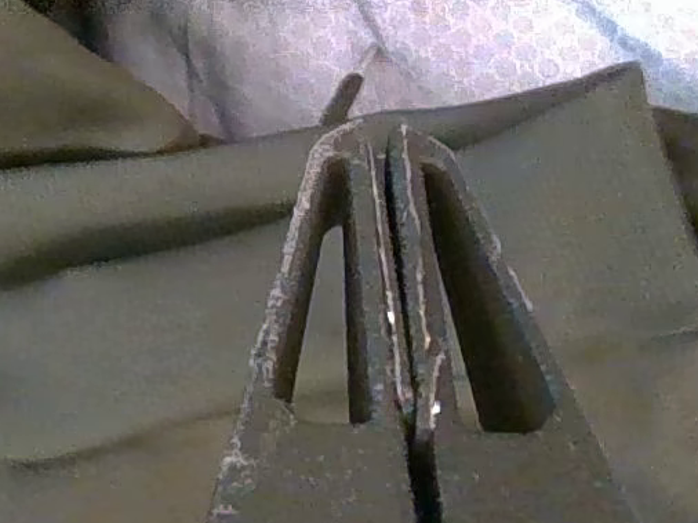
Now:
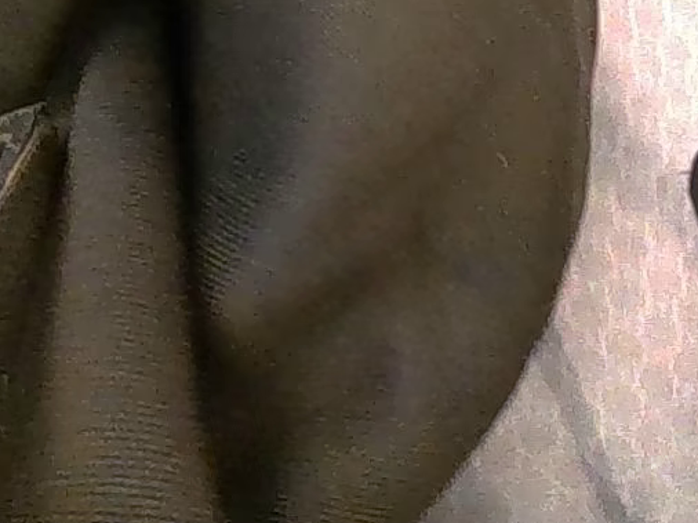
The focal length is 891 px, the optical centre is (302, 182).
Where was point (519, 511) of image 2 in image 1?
out of view
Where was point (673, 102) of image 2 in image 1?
out of view
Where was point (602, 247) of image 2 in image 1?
out of view
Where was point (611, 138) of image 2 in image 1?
out of view
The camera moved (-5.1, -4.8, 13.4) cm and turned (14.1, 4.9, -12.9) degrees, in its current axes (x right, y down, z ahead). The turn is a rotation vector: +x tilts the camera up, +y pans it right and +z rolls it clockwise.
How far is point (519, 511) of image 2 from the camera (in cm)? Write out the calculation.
Match in image 1: out of view, so can't triangulate
Depth by eye ≈ 14.4 cm
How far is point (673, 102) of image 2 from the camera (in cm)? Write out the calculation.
Match in image 1: out of view, so can't triangulate
Depth by eye ≈ 16.0 cm
